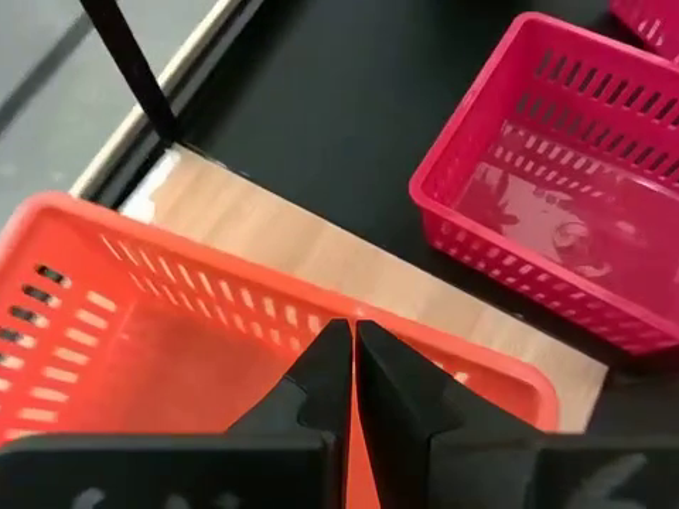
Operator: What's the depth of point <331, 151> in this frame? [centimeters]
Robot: Around 25.0 cm.
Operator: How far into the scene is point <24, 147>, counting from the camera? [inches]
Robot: Around 44.6 in.
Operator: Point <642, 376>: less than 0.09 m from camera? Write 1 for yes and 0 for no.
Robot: 0
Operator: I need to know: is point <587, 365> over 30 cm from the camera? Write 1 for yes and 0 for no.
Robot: 0
